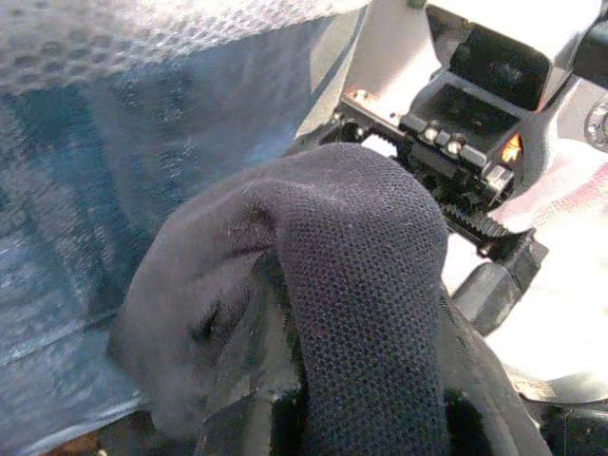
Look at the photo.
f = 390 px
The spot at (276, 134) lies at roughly 31.5 centimeters from the camera.
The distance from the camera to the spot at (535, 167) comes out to 16.4 centimeters.
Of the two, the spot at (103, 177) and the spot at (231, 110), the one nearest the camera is the spot at (103, 177).
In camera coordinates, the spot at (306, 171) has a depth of 8.9 centimeters.
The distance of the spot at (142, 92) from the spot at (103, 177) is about 5.0 centimeters.
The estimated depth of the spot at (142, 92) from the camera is 18.3 centimeters.
